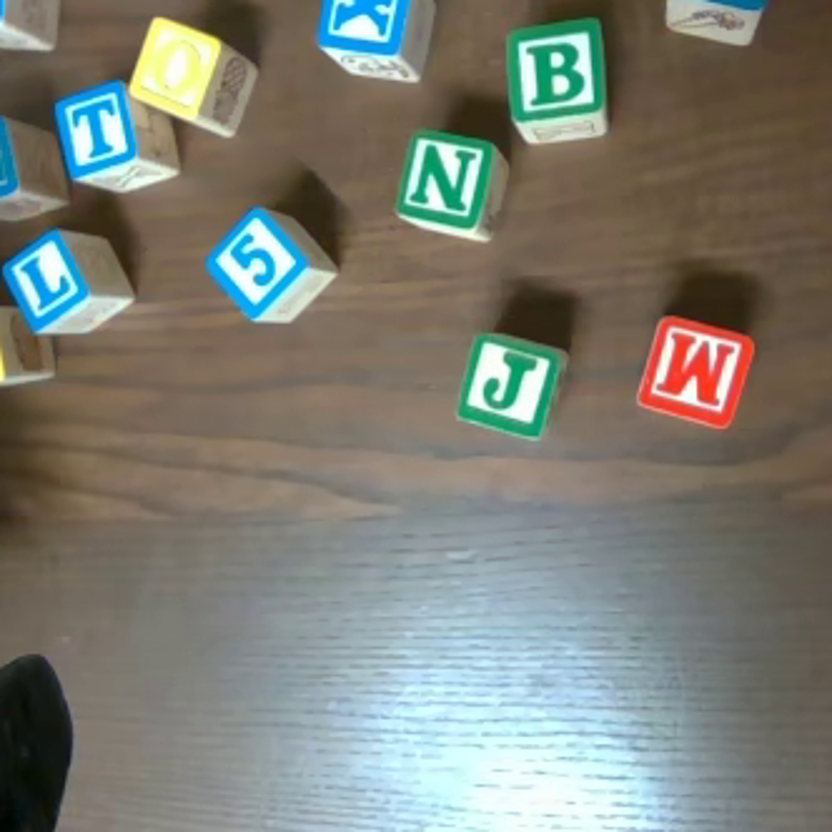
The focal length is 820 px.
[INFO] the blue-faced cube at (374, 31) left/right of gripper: Left
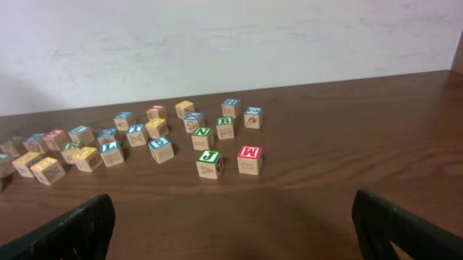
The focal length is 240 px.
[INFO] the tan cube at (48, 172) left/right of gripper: Left
